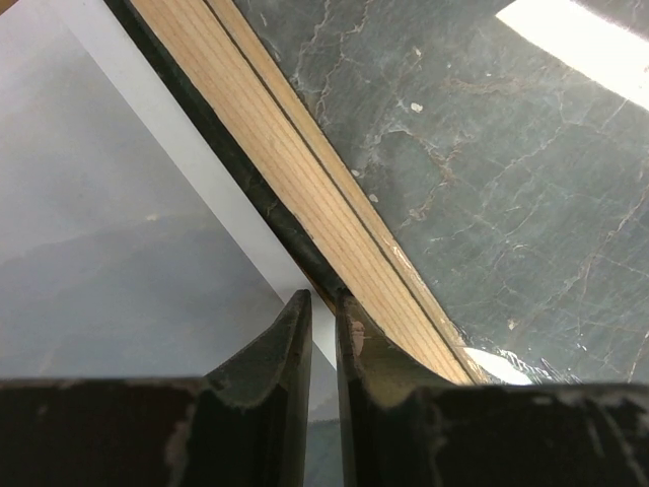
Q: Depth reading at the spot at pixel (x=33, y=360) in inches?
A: Around 6.2 inches.
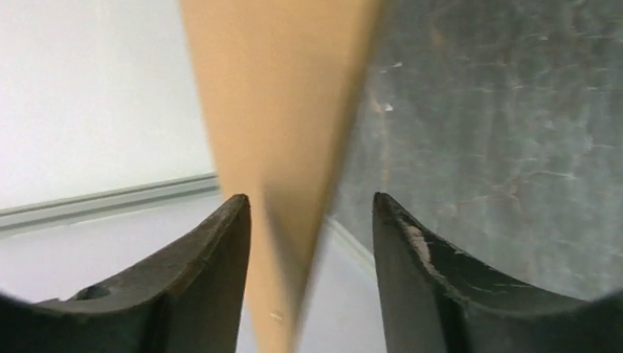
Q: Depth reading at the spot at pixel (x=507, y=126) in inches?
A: Around 14.0 inches.
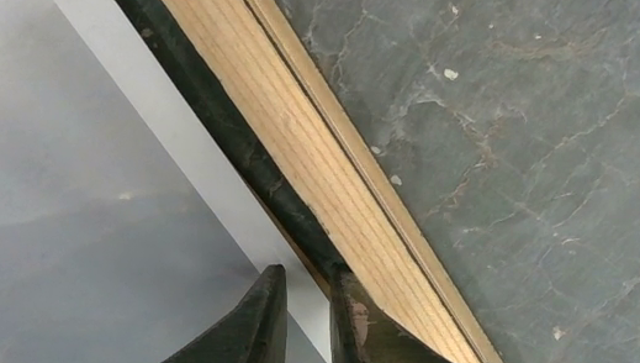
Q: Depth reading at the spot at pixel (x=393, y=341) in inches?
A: Around 3.5 inches.
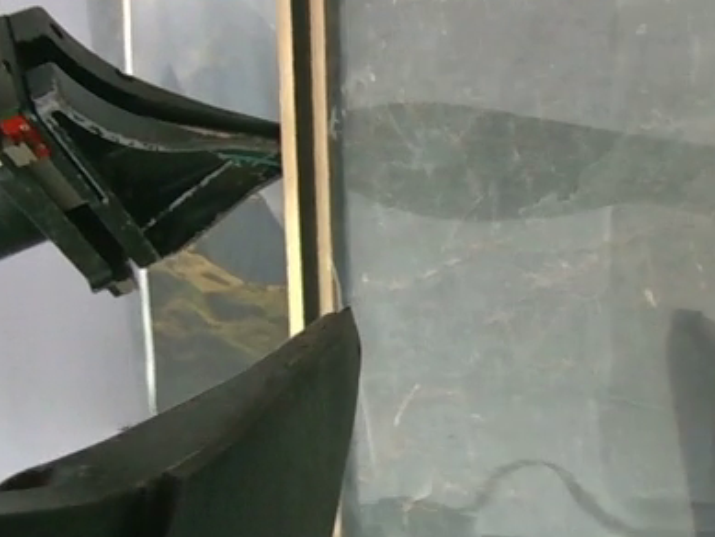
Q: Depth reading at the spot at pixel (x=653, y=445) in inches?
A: Around 8.8 inches.
